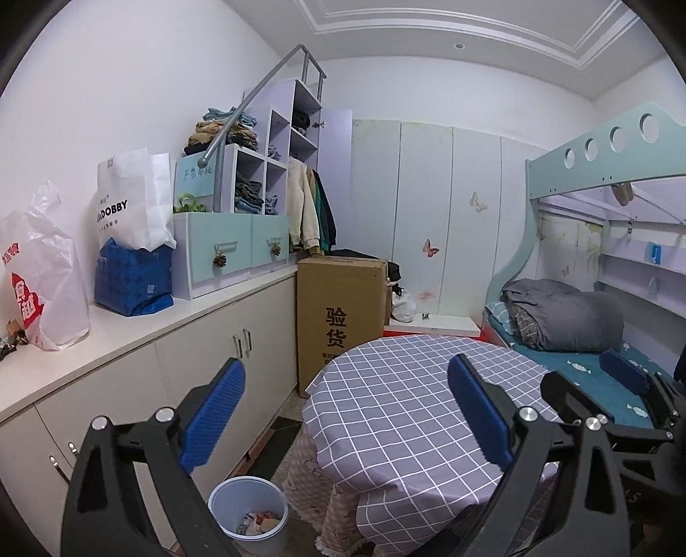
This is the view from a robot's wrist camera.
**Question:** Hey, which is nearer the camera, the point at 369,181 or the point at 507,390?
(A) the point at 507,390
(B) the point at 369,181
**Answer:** A

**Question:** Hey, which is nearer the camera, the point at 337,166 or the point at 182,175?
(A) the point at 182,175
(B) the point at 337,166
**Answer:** A

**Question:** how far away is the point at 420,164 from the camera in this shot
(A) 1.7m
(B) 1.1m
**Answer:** A

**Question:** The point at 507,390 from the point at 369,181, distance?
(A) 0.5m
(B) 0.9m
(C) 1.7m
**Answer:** C

